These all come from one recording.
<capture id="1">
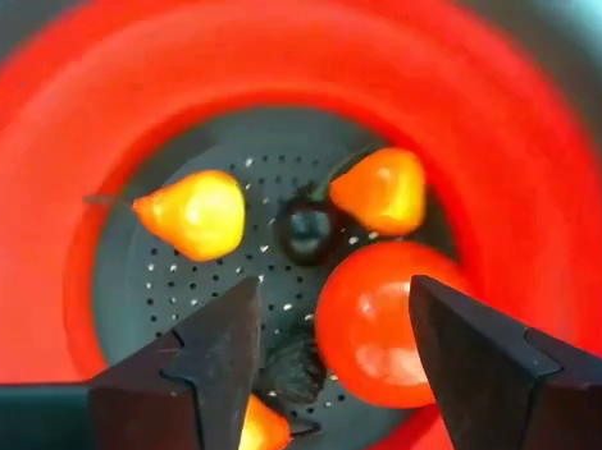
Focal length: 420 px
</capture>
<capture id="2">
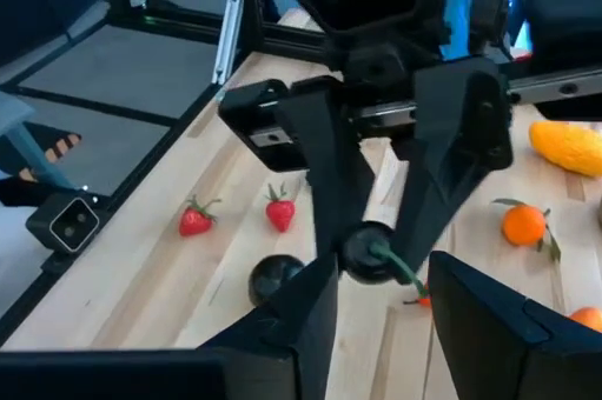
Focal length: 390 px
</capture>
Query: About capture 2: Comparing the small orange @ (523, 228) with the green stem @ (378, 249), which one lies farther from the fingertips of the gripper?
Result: small orange
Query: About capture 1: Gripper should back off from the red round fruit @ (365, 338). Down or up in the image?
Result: up
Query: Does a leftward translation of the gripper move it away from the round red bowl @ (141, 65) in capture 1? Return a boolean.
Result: False
